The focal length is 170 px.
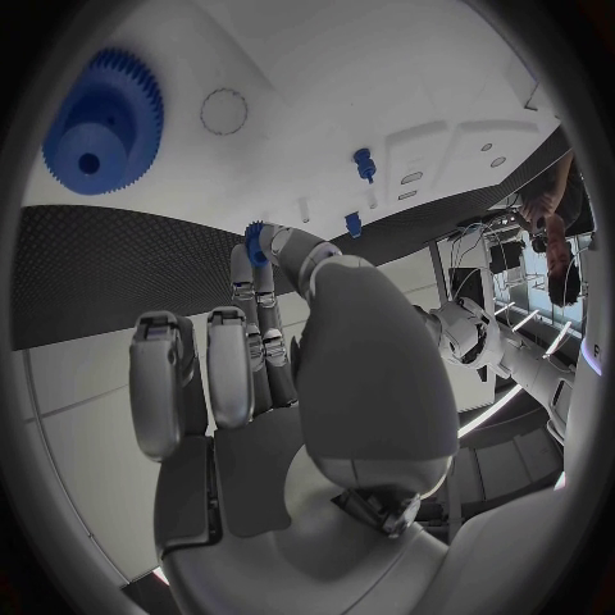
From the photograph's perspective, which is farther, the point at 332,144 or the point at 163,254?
the point at 163,254

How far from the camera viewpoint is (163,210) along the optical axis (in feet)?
0.339

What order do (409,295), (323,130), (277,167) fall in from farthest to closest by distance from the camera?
1. (409,295)
2. (277,167)
3. (323,130)

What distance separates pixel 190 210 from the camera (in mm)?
118

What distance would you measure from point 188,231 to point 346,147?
162 mm

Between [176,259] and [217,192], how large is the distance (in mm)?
133

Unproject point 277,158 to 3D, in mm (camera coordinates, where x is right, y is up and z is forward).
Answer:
(-17, 83, 103)

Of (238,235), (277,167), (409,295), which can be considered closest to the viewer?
(277,167)

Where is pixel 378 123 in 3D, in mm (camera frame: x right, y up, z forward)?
(52, 100, 86)

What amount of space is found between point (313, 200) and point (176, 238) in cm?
15.3

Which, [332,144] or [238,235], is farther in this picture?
[238,235]

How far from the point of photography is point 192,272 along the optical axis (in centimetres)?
25.9

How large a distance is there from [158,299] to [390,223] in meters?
0.515

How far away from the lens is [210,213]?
13.4cm

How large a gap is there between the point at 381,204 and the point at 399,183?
0.184 ft

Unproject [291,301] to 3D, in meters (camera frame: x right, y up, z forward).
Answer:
(-0.094, 0.037, 1.479)

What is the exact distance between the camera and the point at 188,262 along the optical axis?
21.9cm

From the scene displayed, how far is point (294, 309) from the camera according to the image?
1.459 meters

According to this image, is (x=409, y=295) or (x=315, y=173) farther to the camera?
(x=409, y=295)

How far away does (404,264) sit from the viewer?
47.84 inches

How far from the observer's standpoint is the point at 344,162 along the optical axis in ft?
0.397

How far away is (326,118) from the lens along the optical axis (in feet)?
0.262

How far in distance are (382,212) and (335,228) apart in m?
0.077
